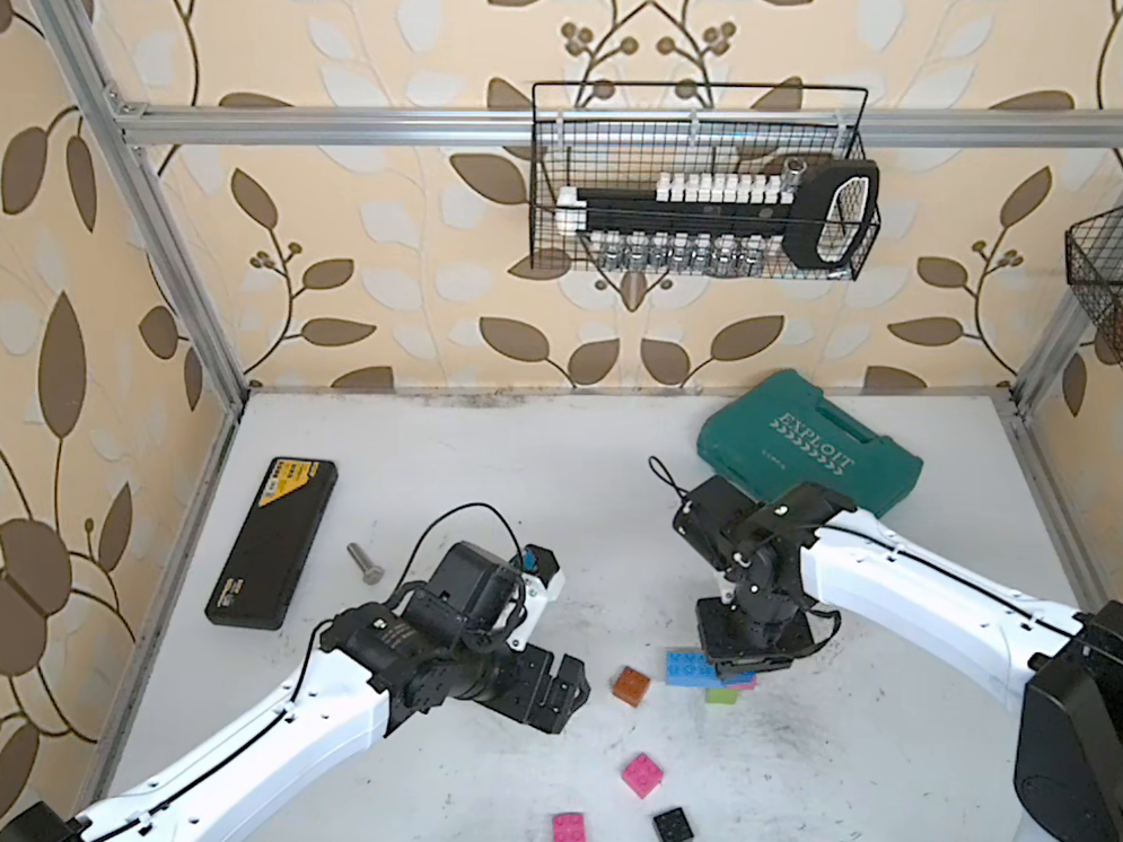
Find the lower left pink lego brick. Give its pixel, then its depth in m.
(571, 831), 0.825 m
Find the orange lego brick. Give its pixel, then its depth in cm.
(630, 684), 93.0 cm
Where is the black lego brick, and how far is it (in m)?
(672, 826), 0.828 m
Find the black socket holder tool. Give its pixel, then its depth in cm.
(824, 213), 84.9 cm
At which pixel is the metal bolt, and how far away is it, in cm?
(374, 575), 102.7 cm
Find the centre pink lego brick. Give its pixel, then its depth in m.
(642, 774), 0.870 m
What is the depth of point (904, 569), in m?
0.565
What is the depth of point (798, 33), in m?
0.866
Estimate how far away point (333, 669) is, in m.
0.551
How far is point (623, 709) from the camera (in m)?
0.922
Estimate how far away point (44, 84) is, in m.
0.875
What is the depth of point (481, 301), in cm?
113.0
